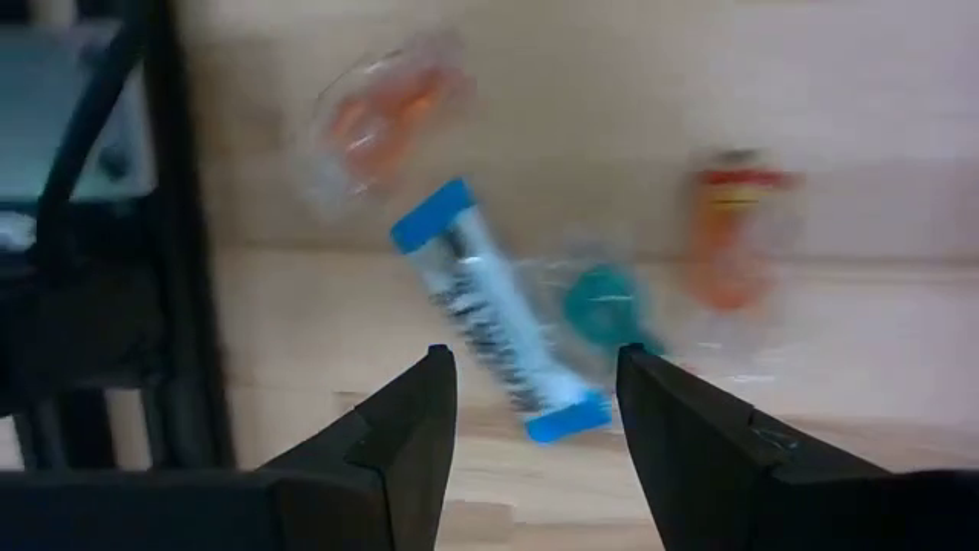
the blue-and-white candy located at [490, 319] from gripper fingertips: 5.3 cm.
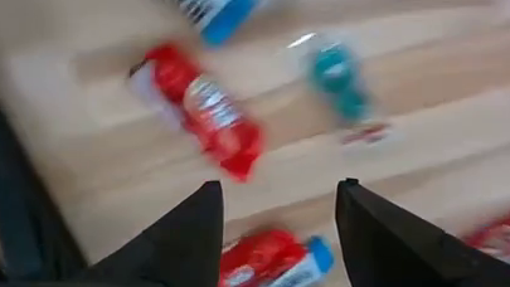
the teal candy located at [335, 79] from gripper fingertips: 14.2 cm.
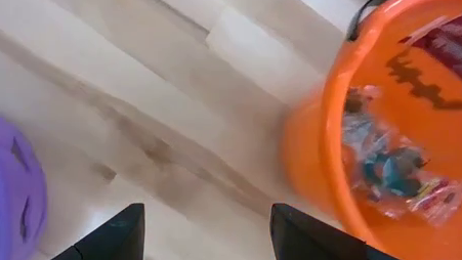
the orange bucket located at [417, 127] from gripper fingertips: 24.7 cm.
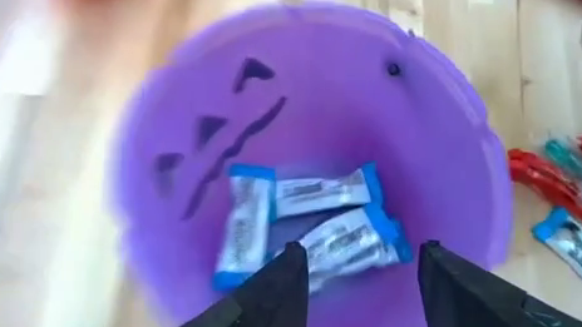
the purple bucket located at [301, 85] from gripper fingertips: 17.1 cm.
